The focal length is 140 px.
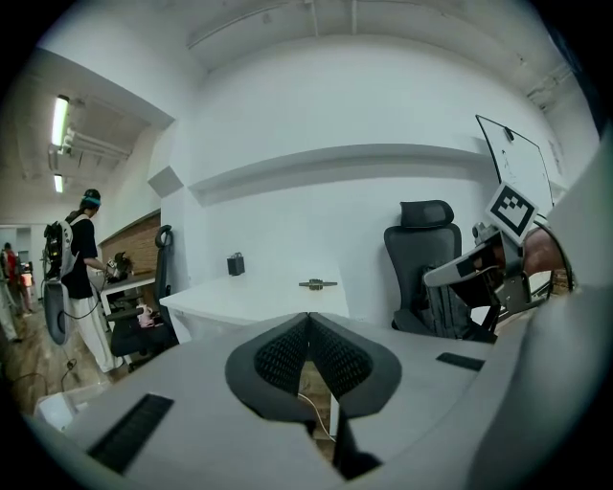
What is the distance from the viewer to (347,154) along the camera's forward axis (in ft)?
3.03

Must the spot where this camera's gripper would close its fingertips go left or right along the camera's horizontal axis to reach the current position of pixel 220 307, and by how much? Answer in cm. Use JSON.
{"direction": "left", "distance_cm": 37.0}

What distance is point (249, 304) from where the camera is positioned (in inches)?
21.88

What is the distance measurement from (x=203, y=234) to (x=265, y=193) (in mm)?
757

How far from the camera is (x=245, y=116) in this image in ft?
3.10

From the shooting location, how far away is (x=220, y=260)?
1.22m

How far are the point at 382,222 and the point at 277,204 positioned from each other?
2.648 feet

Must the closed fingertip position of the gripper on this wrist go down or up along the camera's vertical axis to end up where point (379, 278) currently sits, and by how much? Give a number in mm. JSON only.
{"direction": "down", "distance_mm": 202}

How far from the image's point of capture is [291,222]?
3.563 ft

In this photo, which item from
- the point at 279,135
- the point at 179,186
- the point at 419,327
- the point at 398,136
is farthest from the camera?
the point at 179,186

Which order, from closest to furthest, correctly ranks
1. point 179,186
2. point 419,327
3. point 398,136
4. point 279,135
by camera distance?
point 419,327 < point 398,136 < point 279,135 < point 179,186

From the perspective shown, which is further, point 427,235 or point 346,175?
point 346,175

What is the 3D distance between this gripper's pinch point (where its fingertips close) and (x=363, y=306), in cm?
107.1

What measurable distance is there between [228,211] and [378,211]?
49.11 inches

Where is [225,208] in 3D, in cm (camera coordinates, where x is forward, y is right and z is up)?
(119.9, -74.4, 32.9)

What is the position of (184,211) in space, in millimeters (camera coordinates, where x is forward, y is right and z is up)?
(1060, -1108, 299)

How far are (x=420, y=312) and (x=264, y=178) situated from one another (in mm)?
1419

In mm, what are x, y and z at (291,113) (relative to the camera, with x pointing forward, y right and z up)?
(861, -116, 980)

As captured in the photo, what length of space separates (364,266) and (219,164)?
140.6 centimetres

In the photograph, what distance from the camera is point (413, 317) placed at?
51.1cm

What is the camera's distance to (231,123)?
978 mm

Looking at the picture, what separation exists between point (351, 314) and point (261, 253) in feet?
2.83

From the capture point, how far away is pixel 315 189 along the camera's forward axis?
1050 mm

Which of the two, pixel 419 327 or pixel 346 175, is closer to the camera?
pixel 419 327

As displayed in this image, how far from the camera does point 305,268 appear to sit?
3.516ft

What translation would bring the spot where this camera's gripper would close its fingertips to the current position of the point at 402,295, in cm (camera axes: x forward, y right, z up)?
(63.6, 56.1, -25.3)
